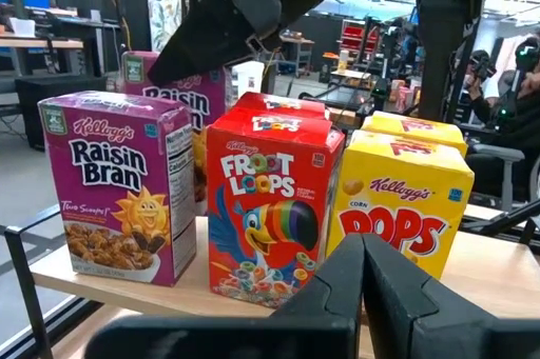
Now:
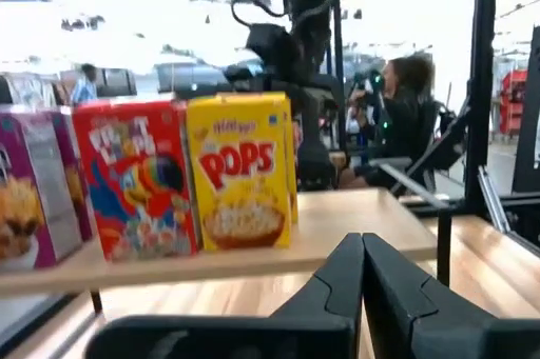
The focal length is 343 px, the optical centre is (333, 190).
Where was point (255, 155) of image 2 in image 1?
[415, 229]
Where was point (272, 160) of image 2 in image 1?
[435, 242]
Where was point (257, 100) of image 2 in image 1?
[440, 166]
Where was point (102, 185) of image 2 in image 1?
[224, 216]
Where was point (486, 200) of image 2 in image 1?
out of view
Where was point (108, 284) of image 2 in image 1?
hidden
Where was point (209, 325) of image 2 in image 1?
on the gripper
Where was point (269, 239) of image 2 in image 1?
hidden
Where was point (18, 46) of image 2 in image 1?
out of view
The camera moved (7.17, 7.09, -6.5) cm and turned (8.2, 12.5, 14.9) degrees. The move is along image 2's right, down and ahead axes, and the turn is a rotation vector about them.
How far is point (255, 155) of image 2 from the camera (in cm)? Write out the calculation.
Same point in image 1: (415, 229)
Lens distortion: small
Corrected for the turn = (415, 229) rotated by (-8.2, -12.5, -14.9) degrees = (354, 265)
Parallax in y = 265 - 155 = 110 px
Pixels from centre = 265 - 190 = 75 px
Depth = (focal length × move down - pixels from centre × move ahead) / parallax = (343 × 7.09 - 75 × (-6.5)) / 110 = (2431.87 - (-487.5)) / 110 = 2919.37 / 110 = 26.5 cm
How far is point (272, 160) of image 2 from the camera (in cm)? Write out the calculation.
Same point in image 1: (435, 242)
Lens distortion: small
Corrected for the turn = (435, 242) rotated by (-8.2, -12.5, -14.9) degrees = (376, 271)
Parallax in y = 271 - 160 = 111 px
Pixels from centre = 271 - 190 = 81 px
Depth = (focal length × move down - pixels from centre × move ahead) / parallax = (343 × 7.09 - 81 × (-6.5)) / 111 = (2431.87 - (-526.5)) / 111 = 2958.37 / 111 = 26.7 cm
